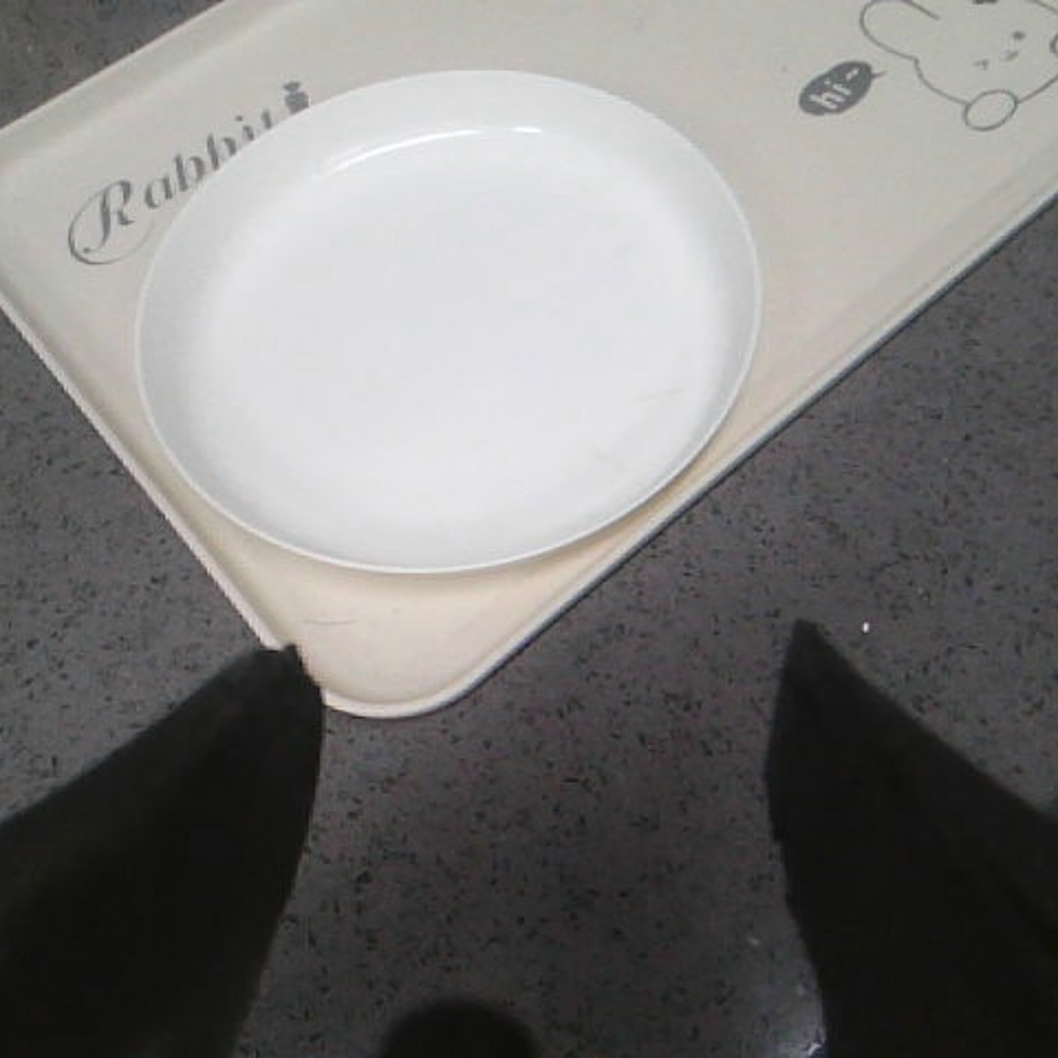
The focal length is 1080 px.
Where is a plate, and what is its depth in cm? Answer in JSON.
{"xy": [446, 325], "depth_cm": 33.6}
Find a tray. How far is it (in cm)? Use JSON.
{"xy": [882, 133], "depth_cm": 36.4}
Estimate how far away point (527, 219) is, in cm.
35.4
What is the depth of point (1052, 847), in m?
0.078
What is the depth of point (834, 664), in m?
0.107
